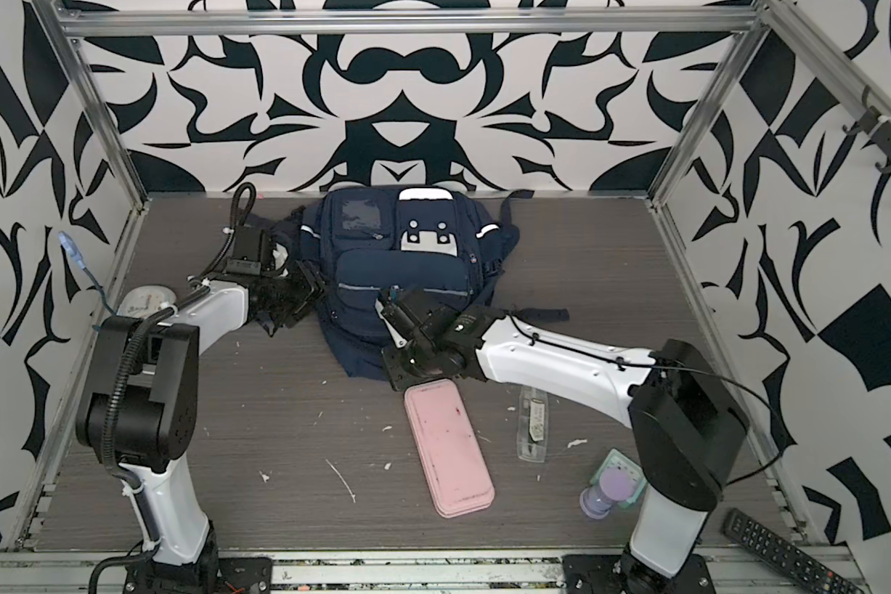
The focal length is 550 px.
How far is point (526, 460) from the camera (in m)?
0.869
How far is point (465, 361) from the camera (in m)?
0.642
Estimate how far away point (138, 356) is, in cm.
55.7
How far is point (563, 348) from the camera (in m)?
0.564
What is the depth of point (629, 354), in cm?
52.4
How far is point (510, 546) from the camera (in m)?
0.796
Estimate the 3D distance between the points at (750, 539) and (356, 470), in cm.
57.1
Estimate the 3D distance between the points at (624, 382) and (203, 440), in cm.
66.7
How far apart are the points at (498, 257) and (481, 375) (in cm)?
46.8
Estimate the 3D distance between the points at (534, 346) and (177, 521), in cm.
42.9
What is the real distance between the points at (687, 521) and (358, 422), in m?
0.493
